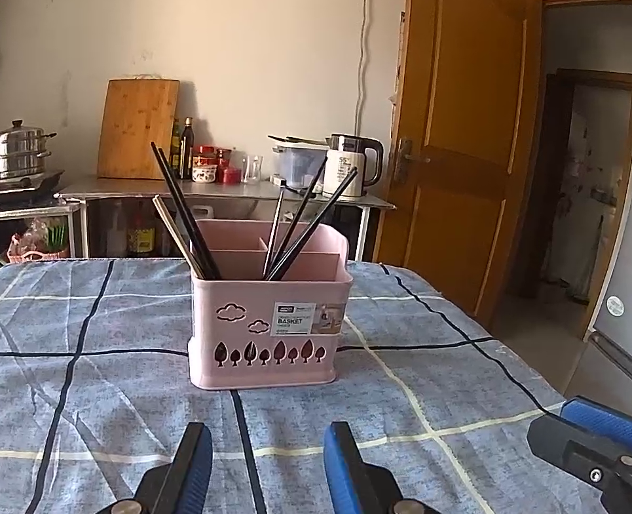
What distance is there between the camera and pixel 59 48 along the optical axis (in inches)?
52.44

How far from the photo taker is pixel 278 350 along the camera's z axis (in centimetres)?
37.5

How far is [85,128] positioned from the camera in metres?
1.489

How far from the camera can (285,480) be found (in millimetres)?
262

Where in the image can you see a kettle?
(349, 160)

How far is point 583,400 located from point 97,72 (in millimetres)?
1879

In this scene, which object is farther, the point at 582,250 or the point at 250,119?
the point at 582,250

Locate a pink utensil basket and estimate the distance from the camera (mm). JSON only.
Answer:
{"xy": [270, 330], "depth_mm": 363}

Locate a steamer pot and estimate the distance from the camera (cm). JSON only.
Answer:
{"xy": [18, 149], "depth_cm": 114.0}

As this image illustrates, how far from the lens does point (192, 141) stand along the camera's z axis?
5.348ft

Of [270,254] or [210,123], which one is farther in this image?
[210,123]

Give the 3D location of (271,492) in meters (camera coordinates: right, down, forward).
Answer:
(-0.029, 0.165, 0.249)

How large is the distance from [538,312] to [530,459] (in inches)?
119.00

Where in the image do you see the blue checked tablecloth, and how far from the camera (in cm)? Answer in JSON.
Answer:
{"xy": [14, 428], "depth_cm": 24.4}

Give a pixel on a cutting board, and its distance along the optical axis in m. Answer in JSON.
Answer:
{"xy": [139, 130], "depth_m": 1.516}

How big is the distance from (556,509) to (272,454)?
252mm

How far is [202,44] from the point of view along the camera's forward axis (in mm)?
1548

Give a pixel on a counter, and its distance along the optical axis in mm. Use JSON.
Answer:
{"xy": [211, 192], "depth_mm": 1379}

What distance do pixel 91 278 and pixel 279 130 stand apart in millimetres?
1359

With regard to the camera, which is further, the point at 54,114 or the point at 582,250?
the point at 582,250

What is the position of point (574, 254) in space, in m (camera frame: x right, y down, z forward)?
(2.497, -0.137, 3.317)

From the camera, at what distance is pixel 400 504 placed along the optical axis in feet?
0.244

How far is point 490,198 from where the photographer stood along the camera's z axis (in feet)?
5.851
